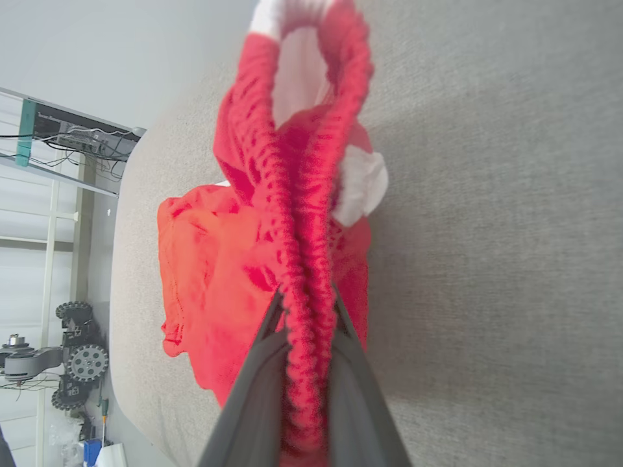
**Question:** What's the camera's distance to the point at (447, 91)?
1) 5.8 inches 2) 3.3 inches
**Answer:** 1)

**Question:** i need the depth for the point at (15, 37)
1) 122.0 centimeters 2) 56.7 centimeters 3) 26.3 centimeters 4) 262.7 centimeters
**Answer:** 2)

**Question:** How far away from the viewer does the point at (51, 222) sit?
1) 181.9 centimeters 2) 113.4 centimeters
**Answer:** 1)

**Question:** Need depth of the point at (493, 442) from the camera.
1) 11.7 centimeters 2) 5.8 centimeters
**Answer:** 1)

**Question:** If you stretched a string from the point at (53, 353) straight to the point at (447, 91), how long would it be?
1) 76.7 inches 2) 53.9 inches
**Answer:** 1)

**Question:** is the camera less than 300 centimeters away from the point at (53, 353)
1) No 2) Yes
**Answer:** 2)

